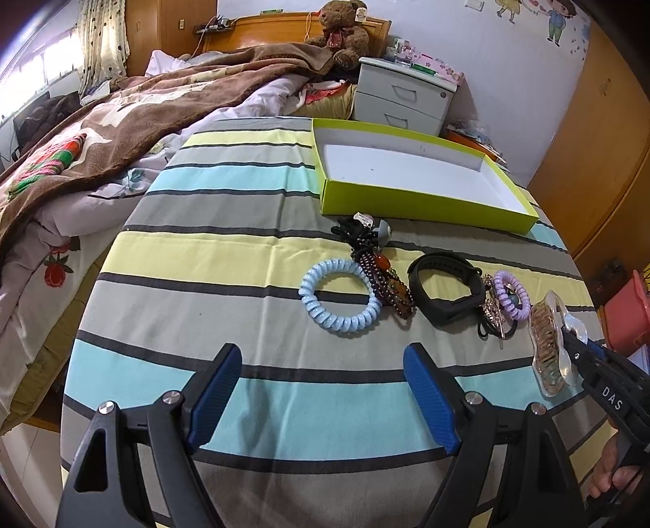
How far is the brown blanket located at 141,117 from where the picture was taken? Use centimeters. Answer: 41.3cm
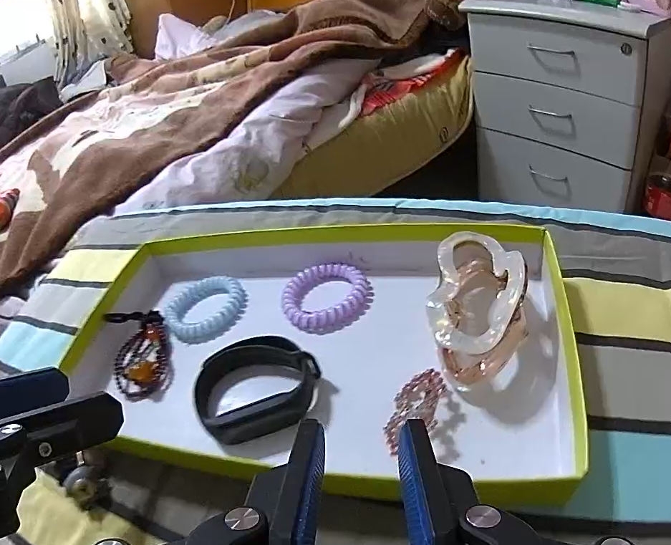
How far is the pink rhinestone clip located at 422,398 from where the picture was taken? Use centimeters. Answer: 19.6cm
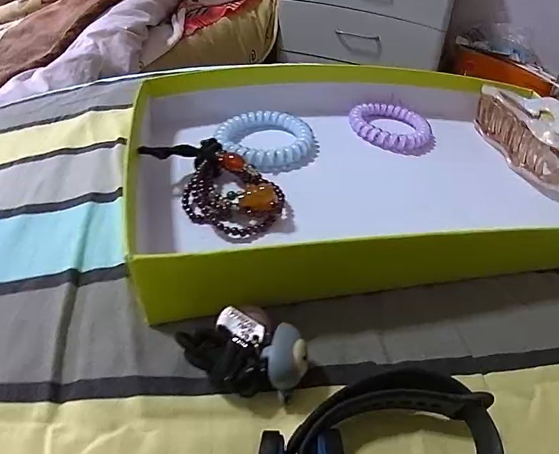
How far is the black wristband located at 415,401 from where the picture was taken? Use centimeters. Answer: 12.2cm
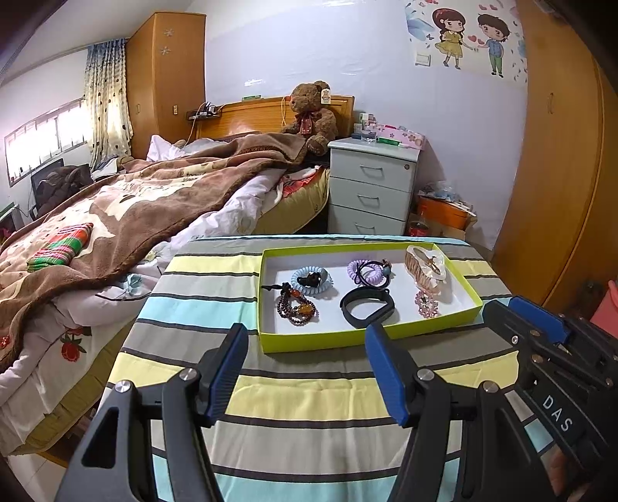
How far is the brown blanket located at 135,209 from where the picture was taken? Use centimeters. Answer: 62.9cm
